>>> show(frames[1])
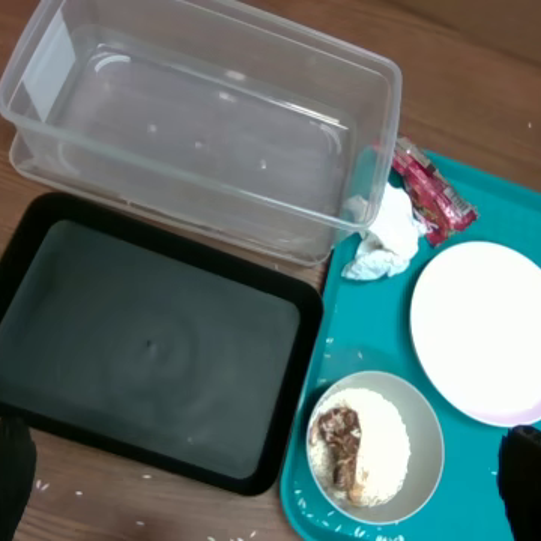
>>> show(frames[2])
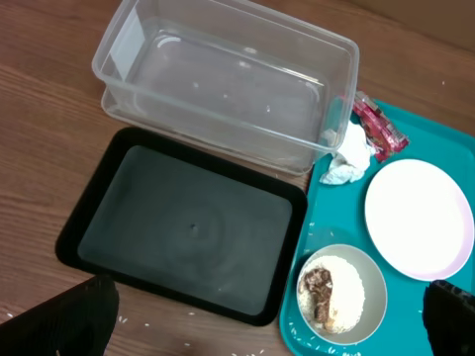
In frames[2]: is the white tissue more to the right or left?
Right
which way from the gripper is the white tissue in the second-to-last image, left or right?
Right
